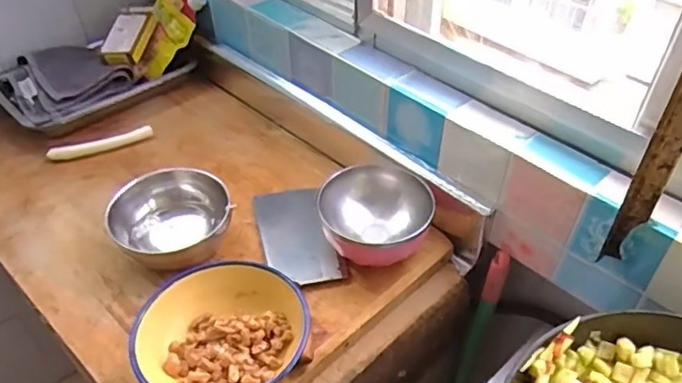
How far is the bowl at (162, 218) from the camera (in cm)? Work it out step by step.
Edges: (104, 217), (231, 217)
Physical size ~ 16.1 cm
Apparent size = 231 - 104 = 127 px
Focal length ~ 550 px
Distance = focal length * physical size / apparent size = 550 * 16.1 / 127 = 69.7 cm
